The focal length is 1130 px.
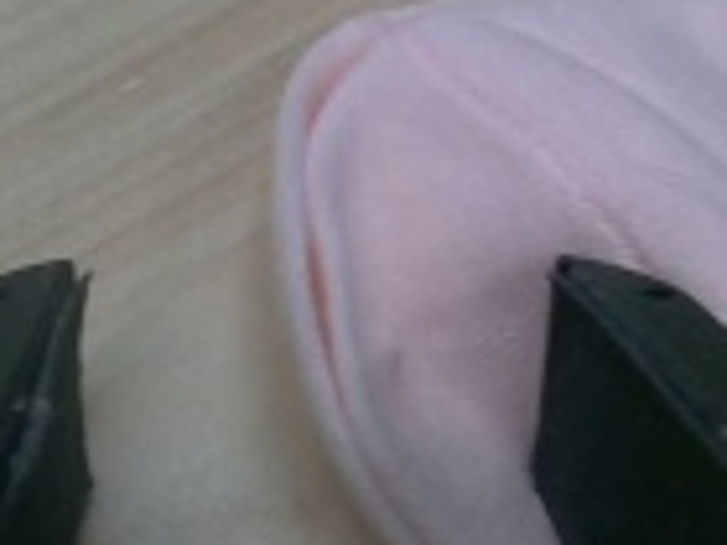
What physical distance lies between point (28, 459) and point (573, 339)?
0.141 feet

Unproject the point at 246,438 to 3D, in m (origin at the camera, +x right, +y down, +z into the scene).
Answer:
(-0.012, 0.017, 0.112)

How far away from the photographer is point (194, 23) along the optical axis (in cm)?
13.5

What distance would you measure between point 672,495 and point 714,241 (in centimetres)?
3.7

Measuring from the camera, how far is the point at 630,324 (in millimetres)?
87

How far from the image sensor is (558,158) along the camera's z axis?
11.0cm

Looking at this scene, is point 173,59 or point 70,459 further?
point 173,59

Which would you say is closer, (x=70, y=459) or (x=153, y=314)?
(x=70, y=459)

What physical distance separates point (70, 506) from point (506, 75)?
60 mm

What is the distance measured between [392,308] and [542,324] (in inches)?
0.53

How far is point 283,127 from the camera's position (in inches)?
4.93

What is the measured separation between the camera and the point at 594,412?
0.288ft

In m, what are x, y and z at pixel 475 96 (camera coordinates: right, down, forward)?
(0.010, -0.017, 0.114)

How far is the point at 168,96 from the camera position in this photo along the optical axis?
0.424 feet

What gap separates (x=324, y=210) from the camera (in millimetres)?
106

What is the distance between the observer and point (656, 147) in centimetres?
11.1

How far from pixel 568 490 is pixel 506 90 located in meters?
0.042

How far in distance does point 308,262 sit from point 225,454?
0.021m

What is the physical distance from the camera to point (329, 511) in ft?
0.358

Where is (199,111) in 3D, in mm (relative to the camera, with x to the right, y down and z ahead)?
(-19, -19, 129)
